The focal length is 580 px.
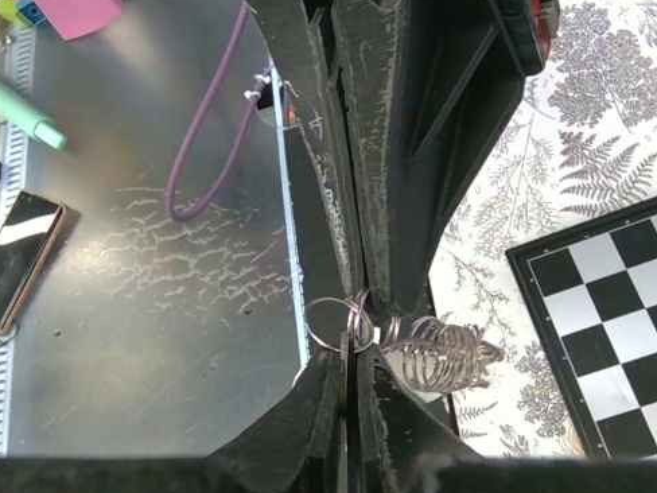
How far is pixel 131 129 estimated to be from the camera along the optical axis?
71.6 cm

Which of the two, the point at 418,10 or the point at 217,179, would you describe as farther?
the point at 217,179

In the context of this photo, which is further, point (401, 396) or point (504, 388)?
point (504, 388)

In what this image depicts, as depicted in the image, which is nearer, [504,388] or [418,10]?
[418,10]

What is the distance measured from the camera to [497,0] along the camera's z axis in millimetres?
151

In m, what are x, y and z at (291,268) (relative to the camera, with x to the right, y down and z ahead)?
(-0.036, 0.023, 0.582)

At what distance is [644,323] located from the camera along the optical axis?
449mm

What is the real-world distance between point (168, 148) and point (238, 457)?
25.63 inches

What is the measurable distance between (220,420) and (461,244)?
0.282m

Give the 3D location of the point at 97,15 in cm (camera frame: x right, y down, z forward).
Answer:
(-30.0, -29.9, 78.4)

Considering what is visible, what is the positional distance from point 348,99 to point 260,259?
1.525 feet

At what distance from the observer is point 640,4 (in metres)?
0.573

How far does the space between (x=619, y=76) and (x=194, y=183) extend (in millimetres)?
449

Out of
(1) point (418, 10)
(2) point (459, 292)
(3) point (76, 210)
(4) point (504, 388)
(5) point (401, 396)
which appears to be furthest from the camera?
(3) point (76, 210)

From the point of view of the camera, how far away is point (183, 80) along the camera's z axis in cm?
71.9

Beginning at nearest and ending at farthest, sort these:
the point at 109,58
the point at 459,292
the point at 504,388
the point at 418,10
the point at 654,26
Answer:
the point at 418,10
the point at 504,388
the point at 459,292
the point at 654,26
the point at 109,58

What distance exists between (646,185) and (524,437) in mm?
248

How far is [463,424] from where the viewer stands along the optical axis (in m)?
0.483

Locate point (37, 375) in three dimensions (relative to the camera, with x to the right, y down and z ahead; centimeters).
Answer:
(-31.4, 13.9, 63.1)

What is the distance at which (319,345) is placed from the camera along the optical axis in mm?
531

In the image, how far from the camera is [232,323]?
0.581 metres

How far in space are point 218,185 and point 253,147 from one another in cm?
5.6

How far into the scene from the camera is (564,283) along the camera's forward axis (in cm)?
48.0
